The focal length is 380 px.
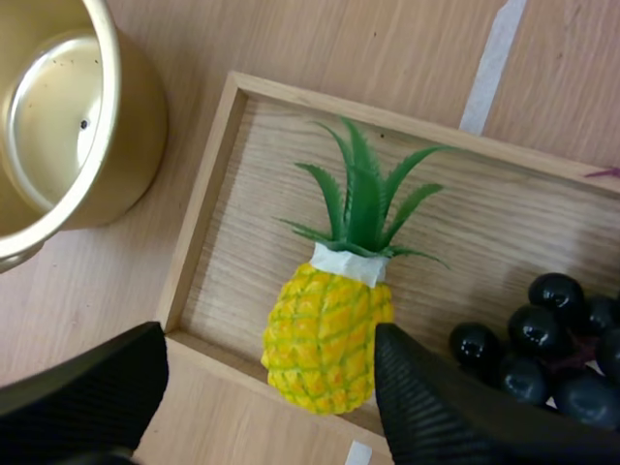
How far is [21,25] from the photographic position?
239 mm

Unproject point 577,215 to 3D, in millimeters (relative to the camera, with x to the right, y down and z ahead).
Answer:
(124, -9, 176)

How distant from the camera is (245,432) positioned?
228mm

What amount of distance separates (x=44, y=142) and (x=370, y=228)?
0.791 ft

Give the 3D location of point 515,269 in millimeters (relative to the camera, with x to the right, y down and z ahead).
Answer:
(99, 17, 183)

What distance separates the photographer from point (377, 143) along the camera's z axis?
199 mm

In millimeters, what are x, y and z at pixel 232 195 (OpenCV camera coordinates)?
(-47, -24, 220)

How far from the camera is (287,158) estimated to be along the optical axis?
21.2cm

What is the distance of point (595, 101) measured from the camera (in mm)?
179

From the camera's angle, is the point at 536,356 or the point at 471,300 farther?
the point at 471,300

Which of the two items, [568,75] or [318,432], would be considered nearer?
[568,75]

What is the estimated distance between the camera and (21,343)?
0.890 ft

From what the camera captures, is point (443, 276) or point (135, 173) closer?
point (443, 276)

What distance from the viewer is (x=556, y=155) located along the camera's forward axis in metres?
0.183

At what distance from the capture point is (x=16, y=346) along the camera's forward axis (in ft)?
0.895

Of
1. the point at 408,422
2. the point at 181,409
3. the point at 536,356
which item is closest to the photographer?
the point at 408,422

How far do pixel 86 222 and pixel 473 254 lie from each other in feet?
0.700

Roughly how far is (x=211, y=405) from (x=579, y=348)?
19.9cm

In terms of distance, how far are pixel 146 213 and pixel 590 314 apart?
0.244m

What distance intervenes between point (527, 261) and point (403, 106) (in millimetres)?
101

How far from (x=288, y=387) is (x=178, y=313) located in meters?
0.099

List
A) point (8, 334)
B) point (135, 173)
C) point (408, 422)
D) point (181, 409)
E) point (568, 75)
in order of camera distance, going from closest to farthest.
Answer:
point (408, 422)
point (568, 75)
point (135, 173)
point (181, 409)
point (8, 334)

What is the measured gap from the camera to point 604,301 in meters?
0.153
